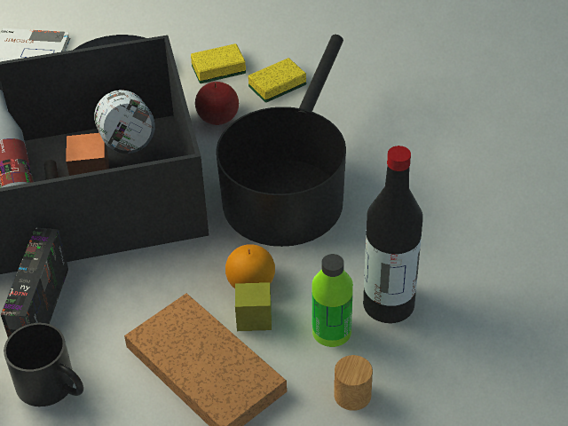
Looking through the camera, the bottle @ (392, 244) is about 153cm away.
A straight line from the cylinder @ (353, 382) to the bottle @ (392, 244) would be 19cm long.
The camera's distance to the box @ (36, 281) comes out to 160cm.
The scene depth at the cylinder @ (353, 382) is 151cm.
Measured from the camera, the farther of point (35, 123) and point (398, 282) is point (35, 123).
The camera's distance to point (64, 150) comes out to 192cm.
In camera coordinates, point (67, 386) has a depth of 155cm.
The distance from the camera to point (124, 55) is 186cm.
